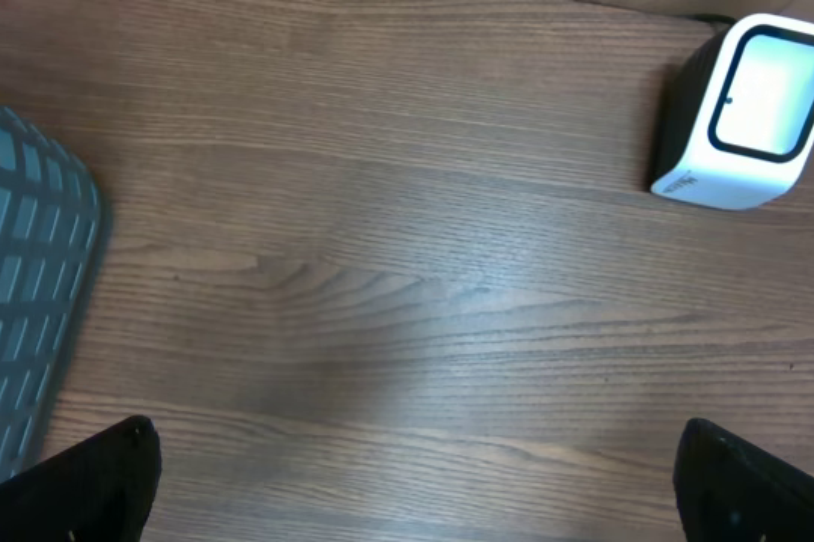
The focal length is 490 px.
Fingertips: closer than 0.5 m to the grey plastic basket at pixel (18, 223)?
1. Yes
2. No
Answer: 1.
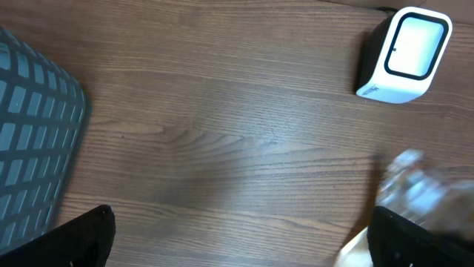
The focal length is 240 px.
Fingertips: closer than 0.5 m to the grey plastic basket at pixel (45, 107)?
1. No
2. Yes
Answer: 2.
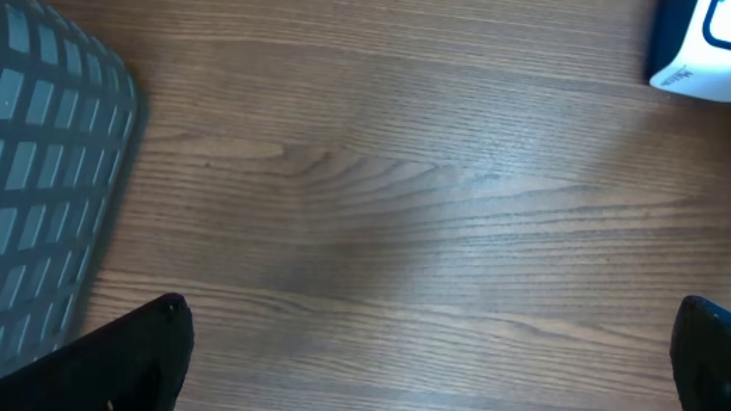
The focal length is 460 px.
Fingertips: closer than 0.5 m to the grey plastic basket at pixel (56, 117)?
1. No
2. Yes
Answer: 2.
